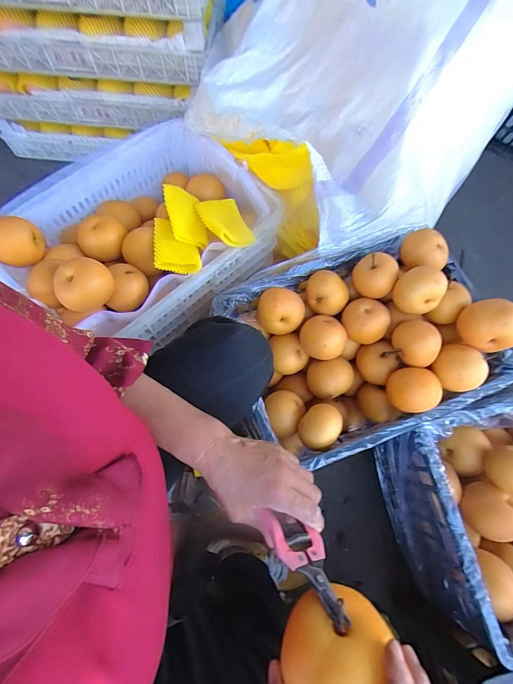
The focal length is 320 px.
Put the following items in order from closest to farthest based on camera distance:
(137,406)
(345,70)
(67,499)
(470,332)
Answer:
(67,499) → (137,406) → (470,332) → (345,70)

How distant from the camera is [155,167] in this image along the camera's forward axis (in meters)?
0.735

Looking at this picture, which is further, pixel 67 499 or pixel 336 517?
pixel 336 517

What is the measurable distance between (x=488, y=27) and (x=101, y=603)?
103.9 cm

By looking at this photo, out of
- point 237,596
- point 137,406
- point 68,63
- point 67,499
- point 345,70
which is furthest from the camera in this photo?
point 68,63

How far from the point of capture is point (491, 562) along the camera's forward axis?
53.6 cm

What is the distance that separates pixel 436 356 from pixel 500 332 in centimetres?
10.3

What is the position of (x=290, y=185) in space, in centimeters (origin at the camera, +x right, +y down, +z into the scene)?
(6.7, -31.0, 64.6)

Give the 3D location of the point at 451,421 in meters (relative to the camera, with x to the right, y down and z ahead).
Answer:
(0.330, 0.134, 0.550)

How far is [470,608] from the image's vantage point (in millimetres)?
502

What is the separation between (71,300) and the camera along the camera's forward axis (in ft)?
1.747

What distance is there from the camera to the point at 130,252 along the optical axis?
0.620 metres

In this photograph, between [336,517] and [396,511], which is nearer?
[396,511]

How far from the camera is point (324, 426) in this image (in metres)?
0.551

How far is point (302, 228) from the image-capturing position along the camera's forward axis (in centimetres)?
72.4

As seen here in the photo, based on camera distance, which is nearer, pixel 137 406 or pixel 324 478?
pixel 137 406

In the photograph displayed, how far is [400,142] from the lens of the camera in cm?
59.2

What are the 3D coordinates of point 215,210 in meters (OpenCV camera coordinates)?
(-0.084, -0.267, 0.658)

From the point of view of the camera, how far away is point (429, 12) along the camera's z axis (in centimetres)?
60.4

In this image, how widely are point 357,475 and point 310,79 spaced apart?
87.2cm

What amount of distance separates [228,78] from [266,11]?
16.9 centimetres

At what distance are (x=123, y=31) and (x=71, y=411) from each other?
0.783 m

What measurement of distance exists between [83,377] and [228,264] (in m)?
0.437
